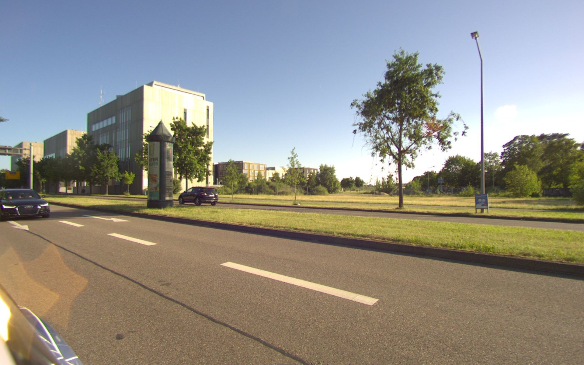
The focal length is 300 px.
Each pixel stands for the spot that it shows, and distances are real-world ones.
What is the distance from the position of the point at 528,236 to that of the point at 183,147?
124ft

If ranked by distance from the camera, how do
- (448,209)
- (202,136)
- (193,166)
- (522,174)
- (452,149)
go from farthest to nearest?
(522,174) → (202,136) → (193,166) → (448,209) → (452,149)

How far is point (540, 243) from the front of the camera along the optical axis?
636cm

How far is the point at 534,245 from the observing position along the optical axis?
245 inches

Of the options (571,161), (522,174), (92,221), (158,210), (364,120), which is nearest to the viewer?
(92,221)

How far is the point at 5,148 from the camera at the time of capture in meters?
39.6

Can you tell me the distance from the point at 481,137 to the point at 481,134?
21 centimetres

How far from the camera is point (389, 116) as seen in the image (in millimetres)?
21577

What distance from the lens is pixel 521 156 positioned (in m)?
78.2

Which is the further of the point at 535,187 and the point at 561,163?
the point at 561,163

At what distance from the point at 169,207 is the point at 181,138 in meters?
23.4

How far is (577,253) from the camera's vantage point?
534 cm

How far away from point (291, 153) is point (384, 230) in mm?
21146

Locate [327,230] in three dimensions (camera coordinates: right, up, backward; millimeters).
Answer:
(1150, -1351, -8644)

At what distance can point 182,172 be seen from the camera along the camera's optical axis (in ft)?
130

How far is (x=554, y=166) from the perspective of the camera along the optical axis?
65979mm

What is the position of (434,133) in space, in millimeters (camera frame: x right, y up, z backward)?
(10480, 3373, -21692)

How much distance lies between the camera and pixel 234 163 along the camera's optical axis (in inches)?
1390

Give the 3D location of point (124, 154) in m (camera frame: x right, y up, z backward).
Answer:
(-39.02, 6.27, -72.66)

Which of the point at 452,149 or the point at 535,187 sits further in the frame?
the point at 535,187

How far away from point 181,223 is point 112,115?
7968 cm

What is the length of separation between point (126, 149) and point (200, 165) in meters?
40.5
